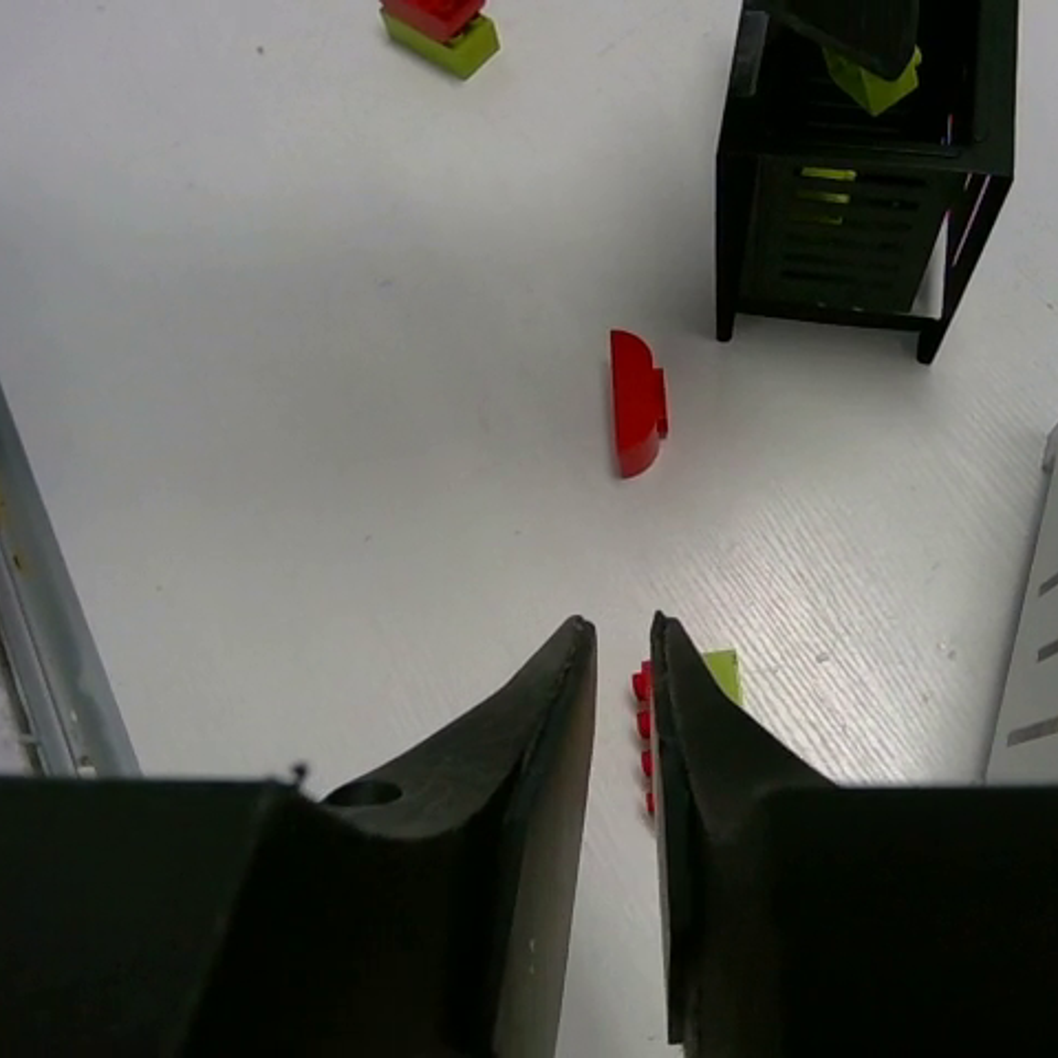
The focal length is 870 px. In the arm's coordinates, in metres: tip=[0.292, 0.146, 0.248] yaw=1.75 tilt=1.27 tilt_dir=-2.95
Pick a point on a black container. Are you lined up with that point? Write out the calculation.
Black container: pixel (838, 197)
Spot straight below the gripper: (662, 785)
Error right in the image ~ 0.072 m
Error up in the image ~ 0.214 m
Image right, in the arm's axes = (cos(yaw), sin(yaw)) = (cos(1.75), sin(1.75)) = (-0.178, 0.984)
Image up, in the arm's axes = (-sin(yaw), cos(yaw)) = (-0.984, -0.178)
Move = error right * image right + error up * image up = 0.072 * (-0.178, 0.984) + 0.214 * (-0.984, -0.178) = (-0.223, 0.033) m
Target = tip + move = (0.292, 0.146) + (-0.223, 0.033) = (0.069, 0.179) m
Distance to move = sqrt((-0.223)**2 + 0.033**2) = 0.225 m
Lined up (within 0.02 m)? 0.225 >= 0.02, so no
